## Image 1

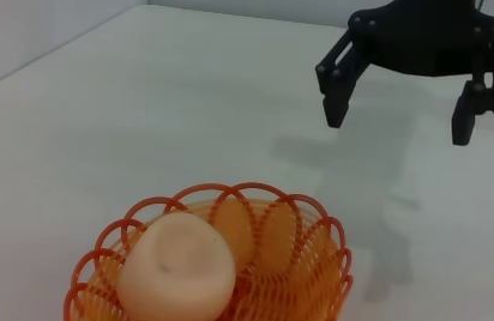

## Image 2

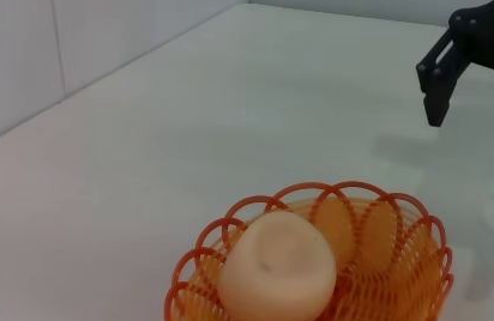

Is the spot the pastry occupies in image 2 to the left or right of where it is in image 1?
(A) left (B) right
B

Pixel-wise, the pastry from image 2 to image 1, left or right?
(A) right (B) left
B

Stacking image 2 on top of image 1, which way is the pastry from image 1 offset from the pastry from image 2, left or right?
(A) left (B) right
A

